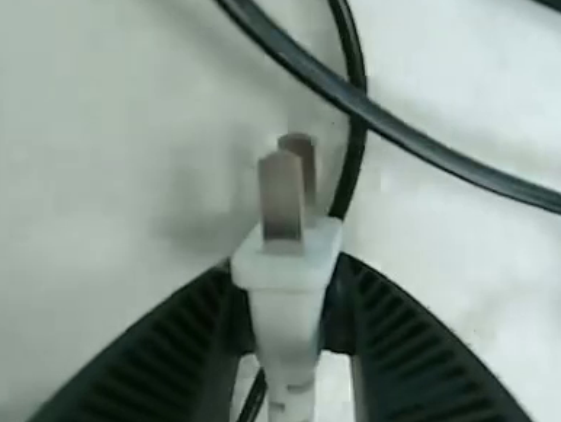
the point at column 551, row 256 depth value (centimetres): 14
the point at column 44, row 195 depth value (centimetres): 14
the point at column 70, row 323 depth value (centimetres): 15
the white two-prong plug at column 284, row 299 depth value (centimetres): 12
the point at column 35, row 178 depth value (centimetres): 14
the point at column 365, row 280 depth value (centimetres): 12
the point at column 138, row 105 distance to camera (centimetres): 13
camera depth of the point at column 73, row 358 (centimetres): 15
